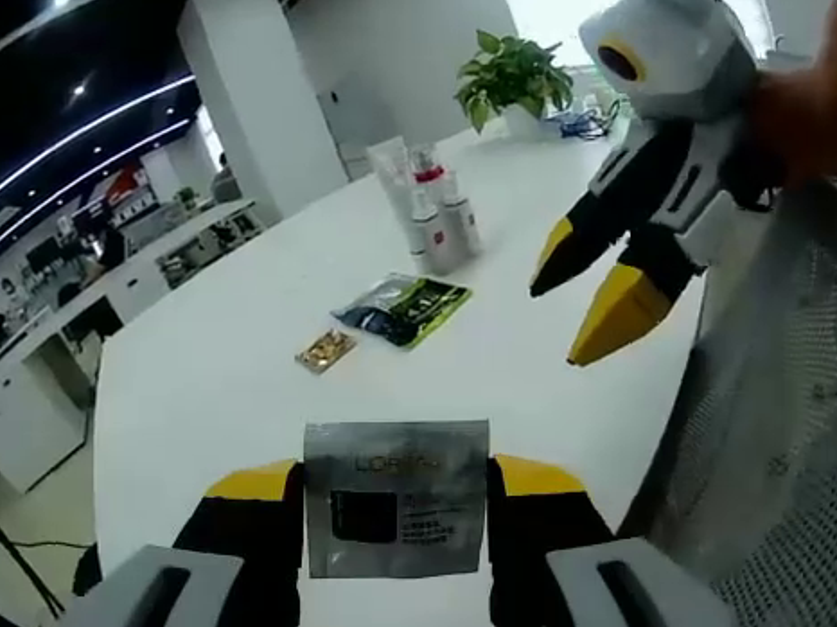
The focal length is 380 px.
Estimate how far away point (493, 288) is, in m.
0.423
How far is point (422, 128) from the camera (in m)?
2.925
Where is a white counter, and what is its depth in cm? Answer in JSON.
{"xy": [229, 374], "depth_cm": 45.9}
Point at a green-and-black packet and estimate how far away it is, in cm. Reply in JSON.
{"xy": [410, 309], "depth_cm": 44.3}
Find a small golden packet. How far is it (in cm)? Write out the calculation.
Pixel: (324, 354)
Endpoints: (306, 367), (346, 334)
Size in pixels = √((346 − 306)² + (367 − 334)²) = 52 px
Actual size ≈ 6.2 cm
Distance from the camera = focal length × actual size ÷ size in pixels = 380 × 6.2 ÷ 52 = 45.3 cm
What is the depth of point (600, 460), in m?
0.198
